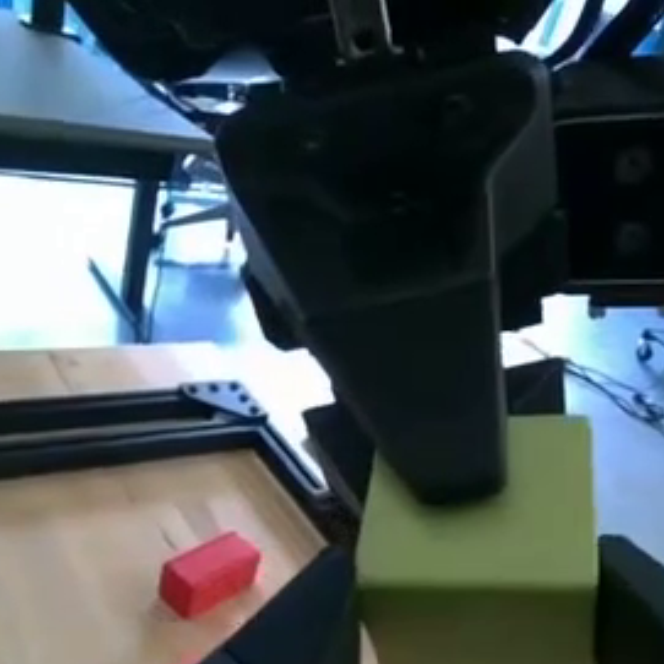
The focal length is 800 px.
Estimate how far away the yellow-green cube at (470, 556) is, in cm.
9.7
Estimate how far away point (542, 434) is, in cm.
11.3
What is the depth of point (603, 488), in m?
2.69
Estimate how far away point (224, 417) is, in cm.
70.7
